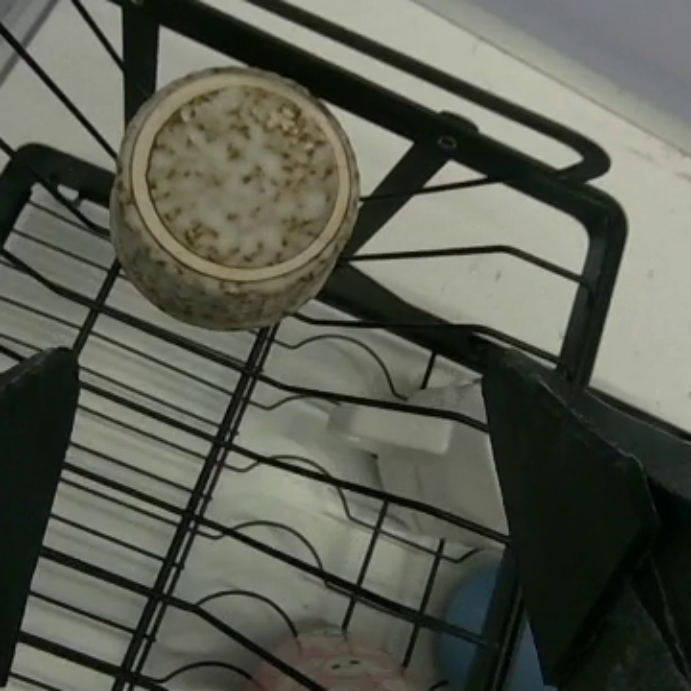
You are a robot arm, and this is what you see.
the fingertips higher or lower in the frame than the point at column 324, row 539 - Higher.
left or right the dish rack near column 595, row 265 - Right.
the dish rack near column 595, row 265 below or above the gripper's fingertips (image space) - Above.
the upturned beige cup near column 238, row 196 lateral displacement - 12 millimeters left.
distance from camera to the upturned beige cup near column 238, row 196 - 199 millimeters.
